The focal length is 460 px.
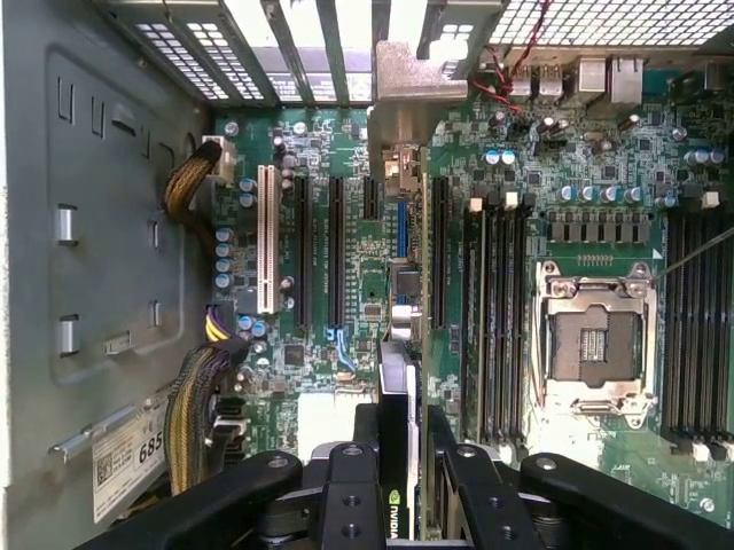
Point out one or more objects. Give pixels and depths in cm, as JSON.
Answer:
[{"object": "gpu", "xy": [398, 379], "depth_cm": 14.4}, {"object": "processor socket", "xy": [591, 345], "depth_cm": 27.4}]

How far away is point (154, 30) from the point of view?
0.180 metres

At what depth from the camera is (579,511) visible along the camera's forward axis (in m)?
0.106

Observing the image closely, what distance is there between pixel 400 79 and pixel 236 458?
241mm

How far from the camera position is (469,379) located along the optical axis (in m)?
0.275

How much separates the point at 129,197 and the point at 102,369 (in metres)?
0.072

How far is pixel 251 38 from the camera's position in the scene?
0.190 meters

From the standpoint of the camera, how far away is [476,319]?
0.272 meters

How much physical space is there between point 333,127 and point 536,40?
0.118 metres

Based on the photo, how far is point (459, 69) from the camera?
217 mm

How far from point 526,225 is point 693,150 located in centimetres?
11.1

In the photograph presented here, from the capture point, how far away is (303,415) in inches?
10.79

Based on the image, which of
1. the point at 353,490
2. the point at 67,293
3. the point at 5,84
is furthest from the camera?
the point at 67,293

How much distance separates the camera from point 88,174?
0.542ft

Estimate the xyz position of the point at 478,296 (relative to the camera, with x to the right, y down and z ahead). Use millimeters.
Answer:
(66, 10, 272)

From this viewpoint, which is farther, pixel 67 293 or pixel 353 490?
pixel 67 293

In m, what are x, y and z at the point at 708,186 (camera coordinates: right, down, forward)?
(0.204, -0.056, 0.268)

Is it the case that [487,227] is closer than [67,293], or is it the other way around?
[67,293]
